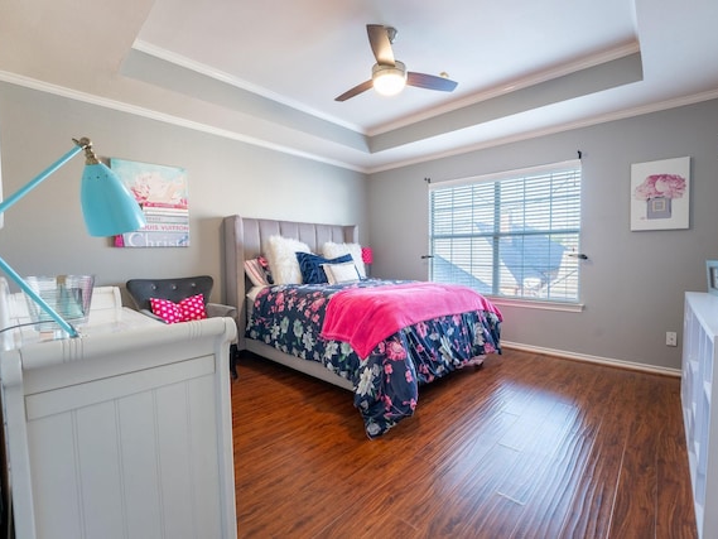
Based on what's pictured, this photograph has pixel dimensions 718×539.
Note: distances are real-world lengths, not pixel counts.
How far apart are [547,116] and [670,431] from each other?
2.56 metres

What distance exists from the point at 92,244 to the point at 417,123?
320cm

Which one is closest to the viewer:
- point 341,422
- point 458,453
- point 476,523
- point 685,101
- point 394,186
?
point 476,523

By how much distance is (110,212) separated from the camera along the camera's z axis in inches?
32.4

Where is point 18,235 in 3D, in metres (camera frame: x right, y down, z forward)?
(-2.36, -0.24, 2.49)

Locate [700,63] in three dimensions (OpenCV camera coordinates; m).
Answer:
(2.24, -1.35, 2.13)

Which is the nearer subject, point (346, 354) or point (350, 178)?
point (346, 354)

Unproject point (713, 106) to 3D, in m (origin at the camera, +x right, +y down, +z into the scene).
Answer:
(2.74, -1.26, 2.51)

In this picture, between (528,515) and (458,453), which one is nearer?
(528,515)

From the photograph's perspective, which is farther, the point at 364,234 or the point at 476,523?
the point at 364,234

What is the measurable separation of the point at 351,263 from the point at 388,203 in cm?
138

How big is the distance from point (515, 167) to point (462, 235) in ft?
3.10

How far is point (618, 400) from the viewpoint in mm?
2325

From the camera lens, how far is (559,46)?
241 cm

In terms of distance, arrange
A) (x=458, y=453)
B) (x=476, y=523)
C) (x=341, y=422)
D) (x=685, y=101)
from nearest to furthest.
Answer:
(x=476, y=523) < (x=458, y=453) < (x=341, y=422) < (x=685, y=101)

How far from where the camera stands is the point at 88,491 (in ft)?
2.56

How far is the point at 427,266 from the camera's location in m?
4.40

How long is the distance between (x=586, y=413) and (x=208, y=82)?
3.72 metres

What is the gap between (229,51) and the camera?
2556 millimetres

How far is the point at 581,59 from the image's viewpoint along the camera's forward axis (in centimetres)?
255

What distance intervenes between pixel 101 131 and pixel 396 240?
10.7ft

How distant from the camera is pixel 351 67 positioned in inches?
108

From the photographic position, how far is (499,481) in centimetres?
157
